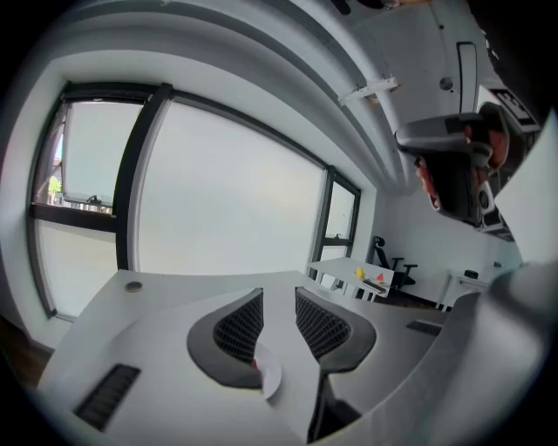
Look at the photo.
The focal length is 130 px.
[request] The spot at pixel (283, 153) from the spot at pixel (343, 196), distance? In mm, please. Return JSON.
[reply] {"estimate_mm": 1050}
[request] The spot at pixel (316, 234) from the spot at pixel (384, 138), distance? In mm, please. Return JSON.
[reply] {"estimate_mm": 1213}
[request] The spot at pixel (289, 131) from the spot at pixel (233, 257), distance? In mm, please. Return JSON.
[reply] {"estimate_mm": 1059}
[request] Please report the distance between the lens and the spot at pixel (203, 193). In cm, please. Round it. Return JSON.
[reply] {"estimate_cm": 76}
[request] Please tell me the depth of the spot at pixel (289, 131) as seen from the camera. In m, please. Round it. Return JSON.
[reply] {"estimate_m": 0.89}
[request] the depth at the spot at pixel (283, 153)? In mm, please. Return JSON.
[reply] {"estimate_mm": 1063}
